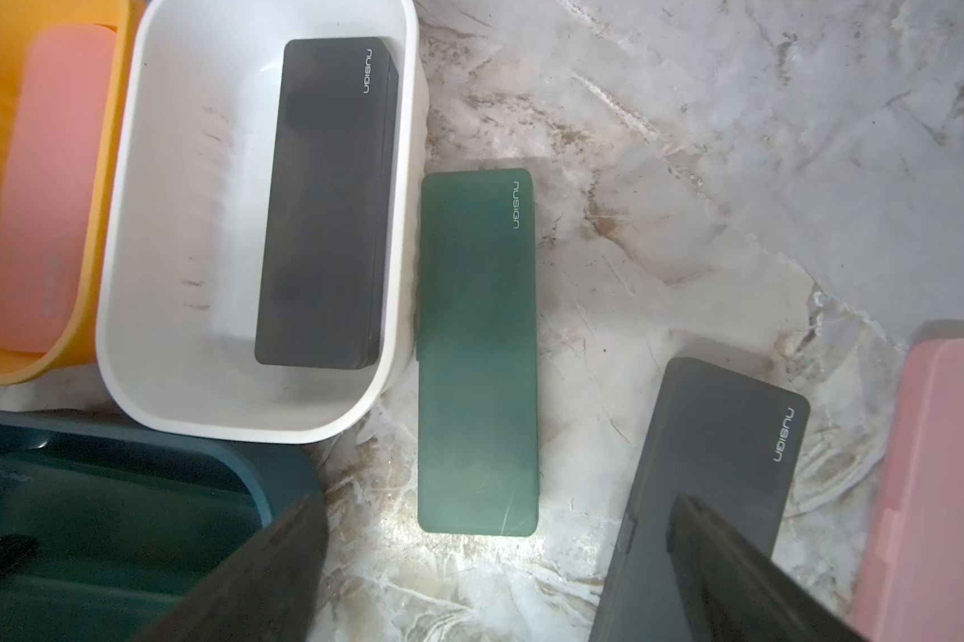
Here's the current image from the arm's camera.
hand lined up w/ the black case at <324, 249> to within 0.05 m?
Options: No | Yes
No
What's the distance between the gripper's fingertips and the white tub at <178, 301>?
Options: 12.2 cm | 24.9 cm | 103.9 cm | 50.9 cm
24.9 cm
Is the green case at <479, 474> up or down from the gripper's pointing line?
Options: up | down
down
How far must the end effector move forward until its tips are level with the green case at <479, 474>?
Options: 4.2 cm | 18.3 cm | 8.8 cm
8.8 cm
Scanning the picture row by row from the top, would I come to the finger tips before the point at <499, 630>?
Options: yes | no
yes
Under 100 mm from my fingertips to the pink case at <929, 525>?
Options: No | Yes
No
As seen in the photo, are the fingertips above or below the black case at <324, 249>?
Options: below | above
below
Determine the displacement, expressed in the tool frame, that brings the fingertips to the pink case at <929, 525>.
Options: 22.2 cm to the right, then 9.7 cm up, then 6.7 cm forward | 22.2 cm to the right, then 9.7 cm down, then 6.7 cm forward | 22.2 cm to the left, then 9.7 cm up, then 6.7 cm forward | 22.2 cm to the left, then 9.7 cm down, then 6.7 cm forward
22.2 cm to the right, then 9.7 cm down, then 6.7 cm forward
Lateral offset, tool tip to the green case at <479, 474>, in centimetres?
1.3 cm to the left
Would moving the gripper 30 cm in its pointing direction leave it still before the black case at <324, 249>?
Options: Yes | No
No
